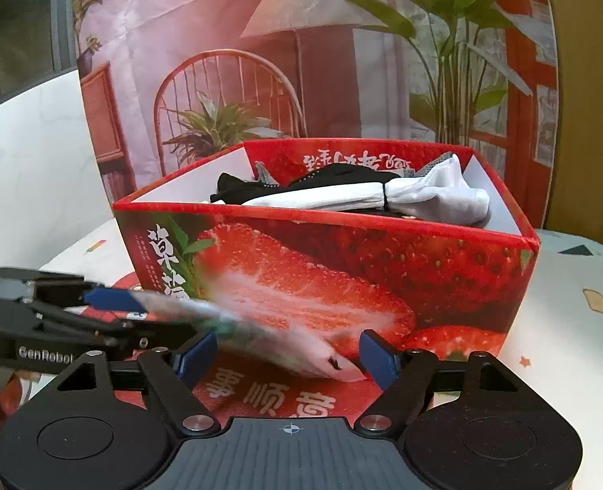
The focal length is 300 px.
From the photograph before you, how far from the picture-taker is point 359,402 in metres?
0.190

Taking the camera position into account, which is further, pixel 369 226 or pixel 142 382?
pixel 369 226

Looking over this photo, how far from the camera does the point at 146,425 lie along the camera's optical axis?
0.049 meters

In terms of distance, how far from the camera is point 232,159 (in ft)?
1.247

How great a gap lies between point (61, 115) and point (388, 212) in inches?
48.78

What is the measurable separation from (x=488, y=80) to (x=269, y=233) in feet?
1.655

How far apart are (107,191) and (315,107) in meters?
0.773

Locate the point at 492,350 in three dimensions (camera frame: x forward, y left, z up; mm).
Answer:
(150, -117, -62)

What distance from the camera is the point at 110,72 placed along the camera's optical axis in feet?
2.095

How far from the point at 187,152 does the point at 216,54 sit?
26.2cm

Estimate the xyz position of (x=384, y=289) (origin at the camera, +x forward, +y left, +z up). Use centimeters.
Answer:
(15.9, -4.5, -2.4)

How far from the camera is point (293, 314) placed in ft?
0.643

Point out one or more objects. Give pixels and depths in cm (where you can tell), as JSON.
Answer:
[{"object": "box", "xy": [443, 275], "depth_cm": 14.1}, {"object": "blurred packet", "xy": [286, 341]}]

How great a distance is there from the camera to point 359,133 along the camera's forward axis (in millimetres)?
550

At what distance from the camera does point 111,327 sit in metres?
0.123

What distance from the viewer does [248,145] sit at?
0.403m

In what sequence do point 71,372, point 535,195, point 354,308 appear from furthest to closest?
point 535,195
point 354,308
point 71,372

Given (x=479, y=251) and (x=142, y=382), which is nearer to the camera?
(x=142, y=382)
